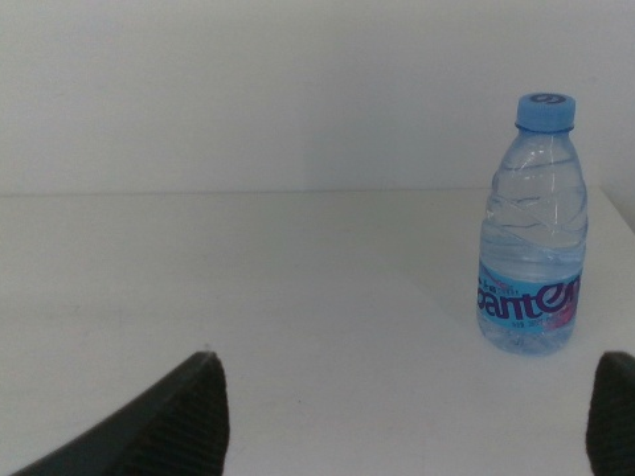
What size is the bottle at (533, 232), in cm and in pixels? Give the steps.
Real span ≈ 16.6 cm
Endpoints: (520, 352), (549, 93)
Span in the image = √((549 − 520)² + (352 − 93)²) = 261 px
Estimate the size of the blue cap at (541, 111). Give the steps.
Real span ≈ 3.1 cm
Endpoints: (517, 110), (574, 114)
Span in the image = √((574 − 517)² + (114 − 110)²) = 57 px
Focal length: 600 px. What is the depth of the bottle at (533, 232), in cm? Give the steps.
Depth = focal length × real span / span in the image = 600 × 16.6 / 261 = 38.2 cm
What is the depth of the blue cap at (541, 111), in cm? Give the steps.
Depth = focal length × real span / span in the image = 600 × 3.1 / 57 = 32.6 cm
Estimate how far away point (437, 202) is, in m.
0.619
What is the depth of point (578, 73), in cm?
58.0
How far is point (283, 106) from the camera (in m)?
0.601
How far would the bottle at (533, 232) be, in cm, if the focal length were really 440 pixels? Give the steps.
Depth = focal length × real span / span in the image = 440 × 16.6 / 261 = 28.0 cm
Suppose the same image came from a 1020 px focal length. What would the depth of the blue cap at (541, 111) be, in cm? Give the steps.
Depth = focal length × real span / span in the image = 1020 × 3.1 / 57 = 55.5 cm
